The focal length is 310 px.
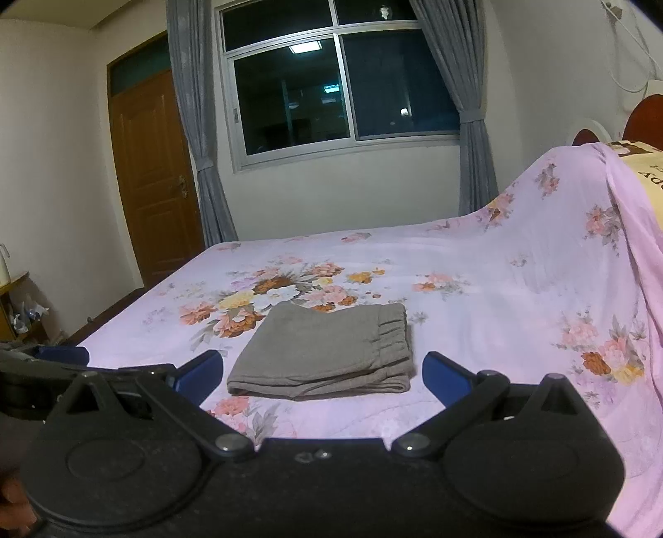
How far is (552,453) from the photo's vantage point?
0.04 m

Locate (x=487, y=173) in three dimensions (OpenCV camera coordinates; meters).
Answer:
(1.072, -0.719, 1.757)

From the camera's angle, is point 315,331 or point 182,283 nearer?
point 315,331

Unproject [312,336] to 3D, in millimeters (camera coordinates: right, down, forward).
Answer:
(-24, 99, 560)

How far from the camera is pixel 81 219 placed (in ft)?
6.32

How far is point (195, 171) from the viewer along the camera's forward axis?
6.959 ft

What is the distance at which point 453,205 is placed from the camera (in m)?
1.98

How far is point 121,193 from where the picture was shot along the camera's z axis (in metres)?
2.27

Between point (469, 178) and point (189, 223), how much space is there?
2.10 m

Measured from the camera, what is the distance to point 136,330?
75.3 cm

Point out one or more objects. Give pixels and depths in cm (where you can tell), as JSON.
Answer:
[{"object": "brown door", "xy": [153, 182], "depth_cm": 219.5}, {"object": "dark window", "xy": [344, 95]}]

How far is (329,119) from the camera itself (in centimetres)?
196.5

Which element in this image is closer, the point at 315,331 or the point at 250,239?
the point at 315,331

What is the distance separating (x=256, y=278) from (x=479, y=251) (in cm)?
72.0

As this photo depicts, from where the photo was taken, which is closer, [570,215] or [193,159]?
[570,215]

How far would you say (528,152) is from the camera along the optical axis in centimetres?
164.9

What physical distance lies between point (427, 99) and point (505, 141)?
61.9 cm

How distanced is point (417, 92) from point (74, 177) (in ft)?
8.97
